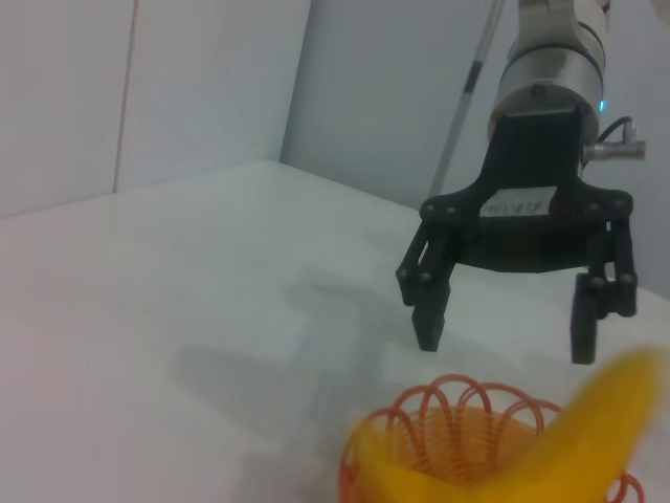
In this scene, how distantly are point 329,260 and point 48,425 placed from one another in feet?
1.061

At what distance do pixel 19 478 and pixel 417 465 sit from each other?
0.183 metres

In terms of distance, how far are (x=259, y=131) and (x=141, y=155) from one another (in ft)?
0.737

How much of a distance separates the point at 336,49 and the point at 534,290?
1.344 ft

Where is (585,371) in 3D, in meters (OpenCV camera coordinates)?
(0.205, 0.093, 0.512)

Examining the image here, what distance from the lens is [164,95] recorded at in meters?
0.630

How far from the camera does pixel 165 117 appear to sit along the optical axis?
2.115ft

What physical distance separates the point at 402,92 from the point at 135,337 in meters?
0.541

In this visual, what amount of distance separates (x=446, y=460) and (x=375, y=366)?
11.8cm

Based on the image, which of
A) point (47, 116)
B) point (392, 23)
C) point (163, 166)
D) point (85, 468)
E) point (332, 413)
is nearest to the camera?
point (85, 468)

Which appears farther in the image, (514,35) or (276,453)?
(514,35)

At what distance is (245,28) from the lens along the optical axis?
71.1cm

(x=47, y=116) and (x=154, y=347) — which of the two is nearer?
(x=154, y=347)

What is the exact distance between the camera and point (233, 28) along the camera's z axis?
0.690 meters

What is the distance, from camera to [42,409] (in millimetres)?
324

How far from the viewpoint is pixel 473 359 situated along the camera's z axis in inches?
19.04

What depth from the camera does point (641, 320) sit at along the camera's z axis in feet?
2.143

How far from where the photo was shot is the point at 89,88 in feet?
1.767

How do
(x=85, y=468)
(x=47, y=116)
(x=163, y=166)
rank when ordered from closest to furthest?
(x=85, y=468) < (x=47, y=116) < (x=163, y=166)

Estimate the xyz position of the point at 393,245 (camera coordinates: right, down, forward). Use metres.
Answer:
(0.070, -0.009, 0.681)

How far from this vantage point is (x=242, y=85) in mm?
749

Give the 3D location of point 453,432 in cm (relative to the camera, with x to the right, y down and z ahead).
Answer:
(6.5, 9.3, 33.3)

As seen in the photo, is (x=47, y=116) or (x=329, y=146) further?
(x=329, y=146)
